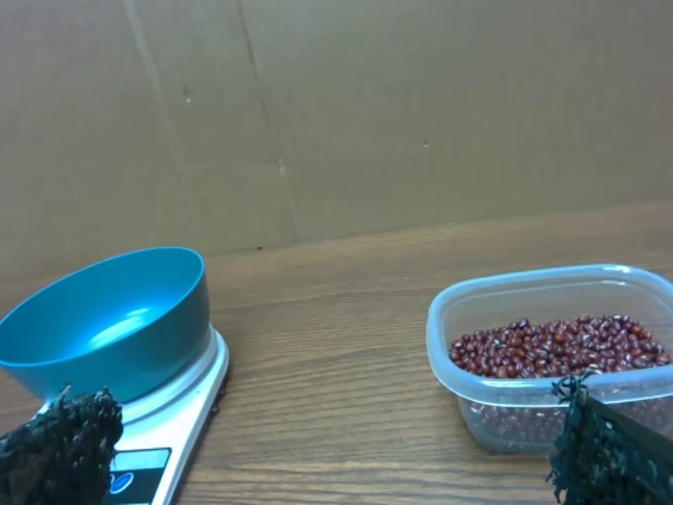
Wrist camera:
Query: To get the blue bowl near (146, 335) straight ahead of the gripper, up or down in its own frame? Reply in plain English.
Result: Shift down.
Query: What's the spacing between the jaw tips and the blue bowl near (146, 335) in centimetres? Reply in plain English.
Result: Close to 26.0 cm.
